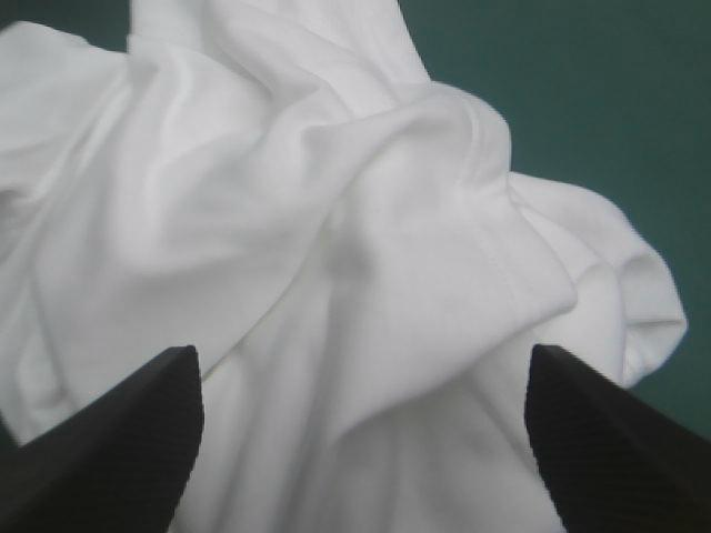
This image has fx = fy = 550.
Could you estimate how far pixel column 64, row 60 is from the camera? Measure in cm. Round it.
Around 22 cm.
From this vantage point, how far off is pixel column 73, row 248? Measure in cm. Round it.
Approximately 20 cm.
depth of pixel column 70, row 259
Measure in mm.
Roughly 197 mm.
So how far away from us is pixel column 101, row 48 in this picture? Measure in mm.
Depth: 233 mm.
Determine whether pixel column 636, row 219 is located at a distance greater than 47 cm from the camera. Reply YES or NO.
NO
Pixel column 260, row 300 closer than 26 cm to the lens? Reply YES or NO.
YES
